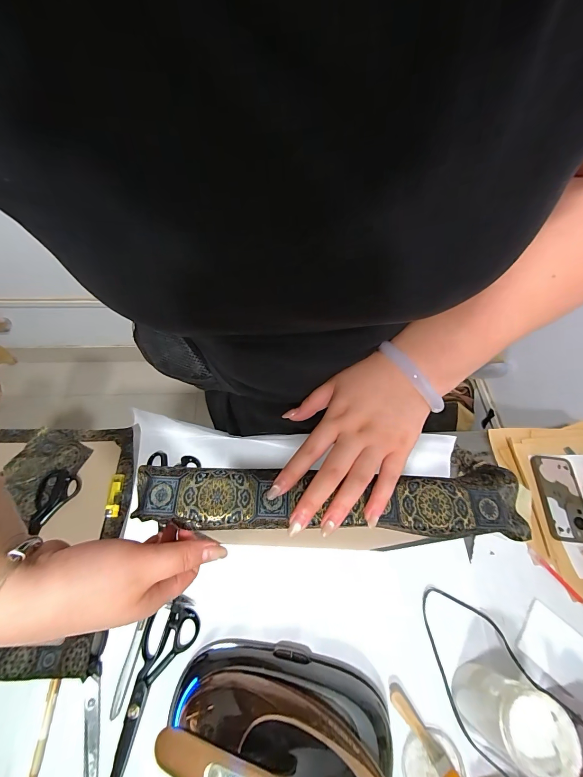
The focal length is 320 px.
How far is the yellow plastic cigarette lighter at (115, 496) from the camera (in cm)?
59.8
